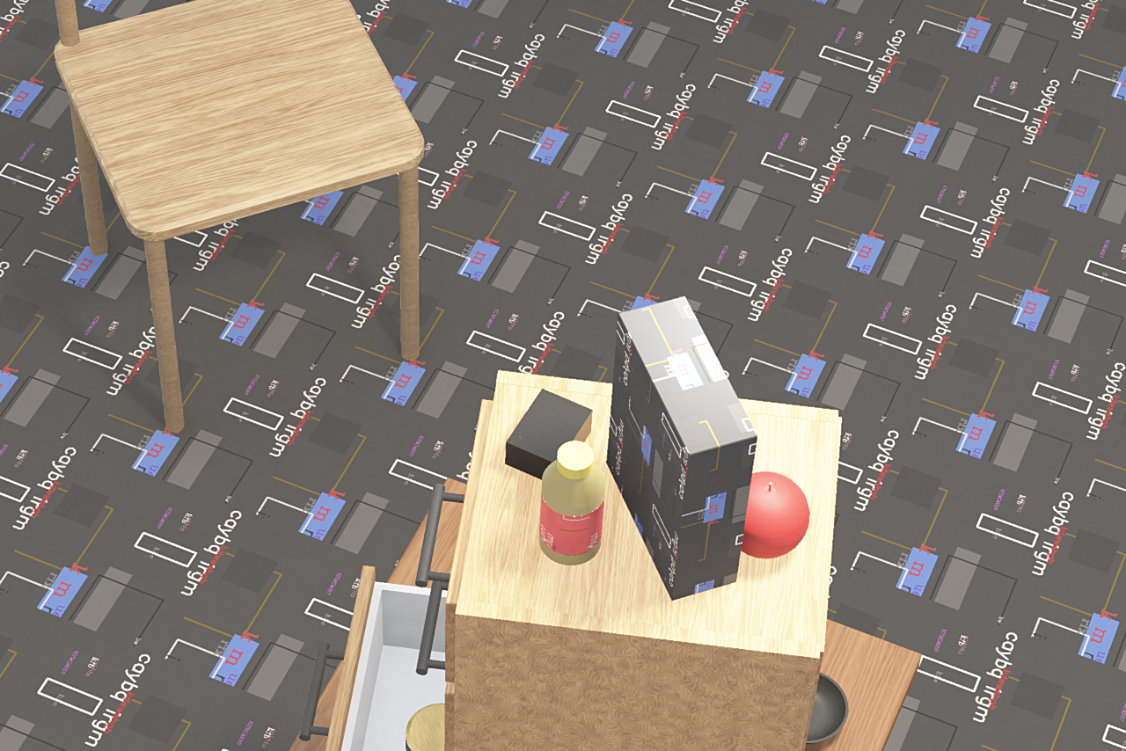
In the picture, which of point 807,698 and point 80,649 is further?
point 80,649

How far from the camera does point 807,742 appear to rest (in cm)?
294.6

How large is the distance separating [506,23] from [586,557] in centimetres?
253.6

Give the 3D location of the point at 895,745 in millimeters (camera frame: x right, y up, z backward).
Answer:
(466, -517, -3930)

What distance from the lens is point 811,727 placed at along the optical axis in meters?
2.980

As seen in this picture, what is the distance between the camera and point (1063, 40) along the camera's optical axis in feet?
15.860

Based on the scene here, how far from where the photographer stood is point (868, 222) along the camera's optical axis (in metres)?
4.551

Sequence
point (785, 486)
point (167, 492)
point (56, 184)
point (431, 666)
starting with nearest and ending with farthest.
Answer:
point (785, 486), point (431, 666), point (167, 492), point (56, 184)

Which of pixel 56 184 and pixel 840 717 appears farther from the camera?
pixel 56 184

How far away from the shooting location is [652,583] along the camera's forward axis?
238.8 centimetres

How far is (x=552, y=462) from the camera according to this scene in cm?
236.0

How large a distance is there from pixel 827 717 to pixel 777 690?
0.612 metres

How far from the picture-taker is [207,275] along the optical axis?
4.427m

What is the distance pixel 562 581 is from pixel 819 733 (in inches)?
26.74

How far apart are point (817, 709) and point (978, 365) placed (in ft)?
4.832

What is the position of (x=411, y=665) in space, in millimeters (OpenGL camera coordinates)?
(-153, -292, -2827)

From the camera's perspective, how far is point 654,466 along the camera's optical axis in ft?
7.620
